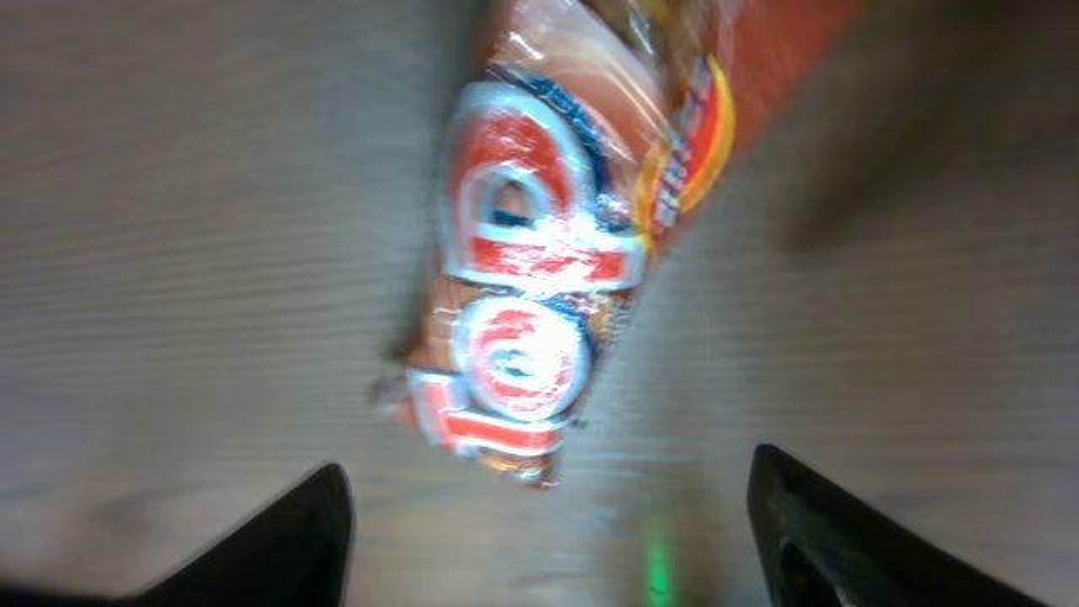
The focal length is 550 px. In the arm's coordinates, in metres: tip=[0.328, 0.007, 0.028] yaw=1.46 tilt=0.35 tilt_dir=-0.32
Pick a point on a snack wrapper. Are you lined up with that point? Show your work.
Snack wrapper: at (628, 90)
Going straight down, the gripper lands at: (549, 323)
Gap right in the picture ≈ 0.010 m
Gap up in the picture ≈ 0.062 m
Picture right, in the arm's axes = (cos(yaw), sin(yaw)) = (cos(1.46), sin(1.46)) = (0.111, 0.994)
Picture up, in the arm's axes = (-sin(yaw), cos(yaw)) = (-0.994, 0.111)
Move = gap right × picture right + gap up × picture up = 0.010 × (0.111, 0.994) + 0.062 × (-0.994, 0.111) = (-0.061, 0.017) m
New position = tip + move = (0.328, 0.007) + (-0.061, 0.017) = (0.267, 0.024) m
Length of the move = √((-0.061)² + 0.017²) = 0.063 m
Lined up (within 0.02 m)? 0.063 ≥ 0.02, so no
